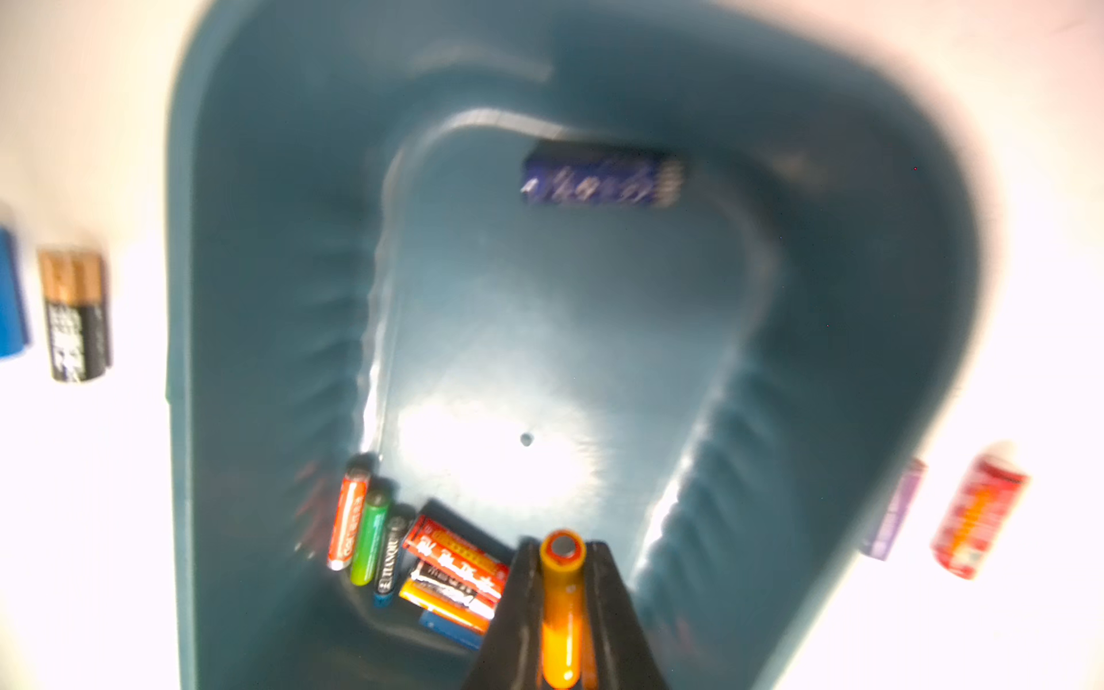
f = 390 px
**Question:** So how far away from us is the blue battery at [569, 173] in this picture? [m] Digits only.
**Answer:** 0.125

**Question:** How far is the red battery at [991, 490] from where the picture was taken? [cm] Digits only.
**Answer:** 15.2

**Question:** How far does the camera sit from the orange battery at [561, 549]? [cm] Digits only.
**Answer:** 8.5

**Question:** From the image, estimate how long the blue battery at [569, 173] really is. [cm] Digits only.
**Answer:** 5.2

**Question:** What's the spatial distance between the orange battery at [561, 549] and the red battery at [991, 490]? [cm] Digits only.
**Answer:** 18.4

